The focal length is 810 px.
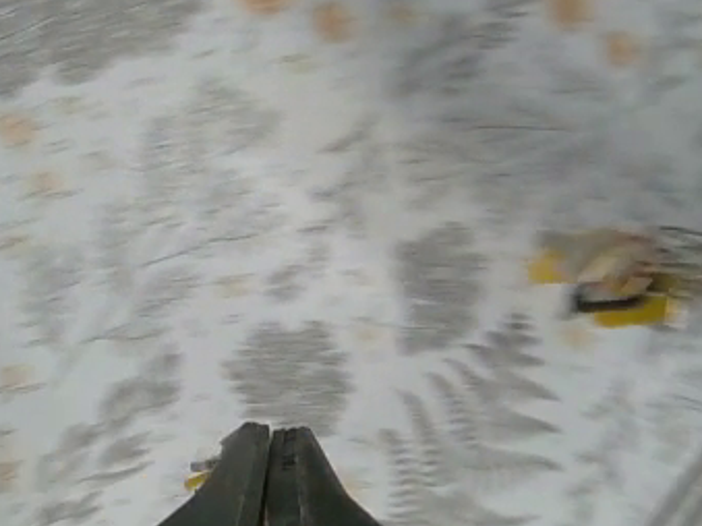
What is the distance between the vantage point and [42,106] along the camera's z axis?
14.17 inches

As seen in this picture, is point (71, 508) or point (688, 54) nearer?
point (71, 508)

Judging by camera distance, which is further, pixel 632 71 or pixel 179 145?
pixel 632 71

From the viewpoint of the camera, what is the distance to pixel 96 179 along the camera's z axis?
364mm

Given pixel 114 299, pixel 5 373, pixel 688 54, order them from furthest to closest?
1. pixel 688 54
2. pixel 114 299
3. pixel 5 373

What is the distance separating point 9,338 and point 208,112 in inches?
5.53

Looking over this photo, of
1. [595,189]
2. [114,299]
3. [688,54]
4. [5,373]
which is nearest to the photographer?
[5,373]

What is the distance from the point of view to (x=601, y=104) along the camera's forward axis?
47.6 cm

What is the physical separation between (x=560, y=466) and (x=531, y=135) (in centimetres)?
18.0

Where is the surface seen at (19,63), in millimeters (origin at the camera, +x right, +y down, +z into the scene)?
(-149, -90, 359)

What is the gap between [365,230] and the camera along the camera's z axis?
41.1 centimetres

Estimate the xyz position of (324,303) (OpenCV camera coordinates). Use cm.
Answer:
(-1.4, 2.0, 39.7)

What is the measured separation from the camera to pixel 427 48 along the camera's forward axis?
1.440 feet

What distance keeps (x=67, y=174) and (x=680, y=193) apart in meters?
0.344

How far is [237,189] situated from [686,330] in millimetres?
274

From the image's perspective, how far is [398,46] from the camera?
43.3cm

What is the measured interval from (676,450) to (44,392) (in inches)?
13.62

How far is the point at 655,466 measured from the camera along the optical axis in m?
0.457

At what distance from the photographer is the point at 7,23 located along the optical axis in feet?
1.180

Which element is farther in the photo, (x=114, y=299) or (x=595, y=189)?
(x=595, y=189)

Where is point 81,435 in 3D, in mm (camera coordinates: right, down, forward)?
(-120, 77, 345)

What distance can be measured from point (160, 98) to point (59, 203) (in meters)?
0.070

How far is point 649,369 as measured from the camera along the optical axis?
0.465m
